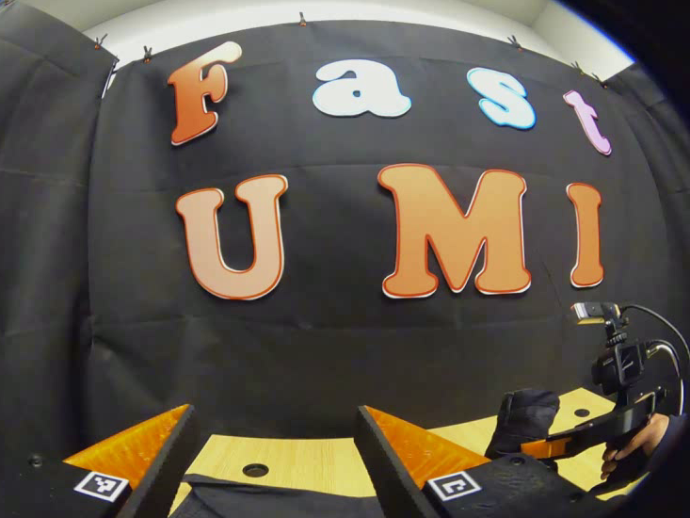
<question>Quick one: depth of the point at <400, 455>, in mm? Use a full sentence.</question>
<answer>In this image, the depth of the point at <400, 455> is roughly 88mm.</answer>
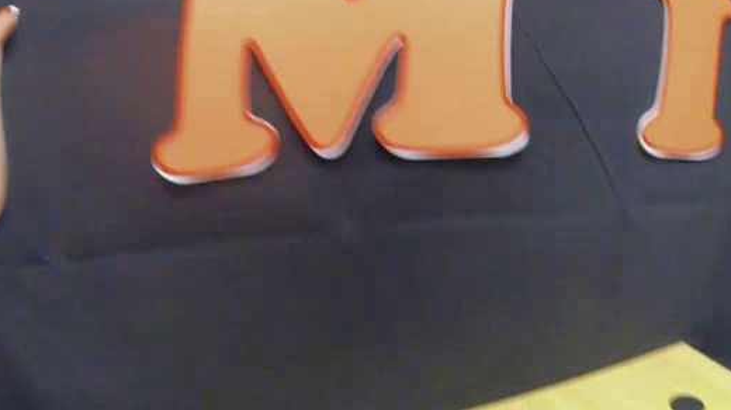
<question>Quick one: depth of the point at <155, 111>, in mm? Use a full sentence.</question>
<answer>In this image, the depth of the point at <155, 111> is roughly 401mm.</answer>
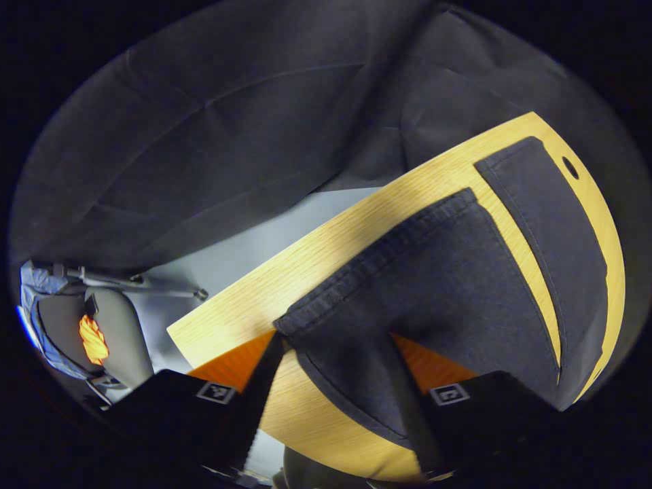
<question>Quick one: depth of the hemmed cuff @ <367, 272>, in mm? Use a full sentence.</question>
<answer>In this image, the depth of the hemmed cuff @ <367, 272> is roughly 162mm.</answer>
